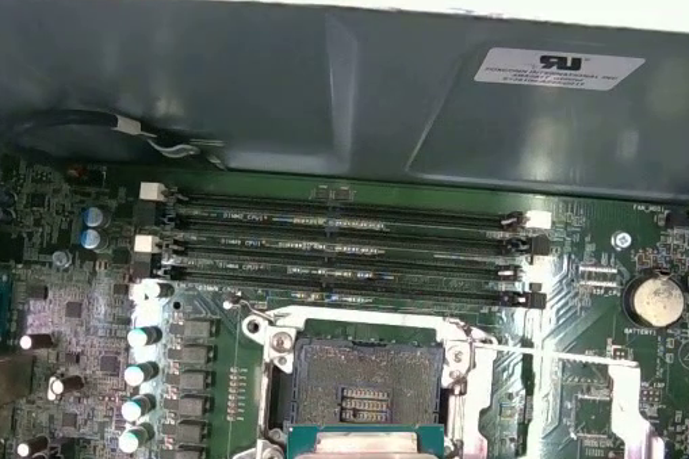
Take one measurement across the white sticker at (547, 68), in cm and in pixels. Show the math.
Real span: about 3.0 cm
Edge pixels: (482, 64), (629, 74)
Apparent span = sqrt((629 - 482)^2 + (74 - 64)^2) = 147 px
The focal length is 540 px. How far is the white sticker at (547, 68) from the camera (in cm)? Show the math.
Distance from the camera = focal length * real span / apparent span = 540 * 3.0 / 147 = 11.0 cm
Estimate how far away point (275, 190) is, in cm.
22.0
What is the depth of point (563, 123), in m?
0.142
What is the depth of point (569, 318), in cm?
21.7
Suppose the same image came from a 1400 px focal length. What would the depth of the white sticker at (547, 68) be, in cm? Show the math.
Distance from the camera = focal length * real span / apparent span = 1400 * 3.0 / 147 = 28.6 cm
